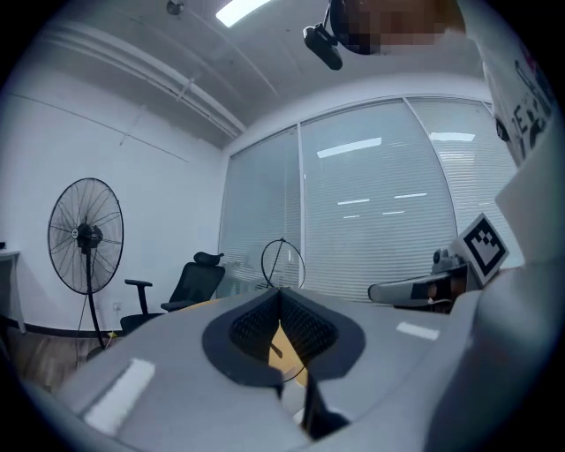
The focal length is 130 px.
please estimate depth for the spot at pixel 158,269 109.3 cm
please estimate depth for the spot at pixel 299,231 107.3 cm
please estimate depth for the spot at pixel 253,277 123.2 cm
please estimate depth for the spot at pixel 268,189 133.1 cm
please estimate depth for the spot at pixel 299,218 109.4 cm
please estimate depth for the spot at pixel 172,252 125.3 cm
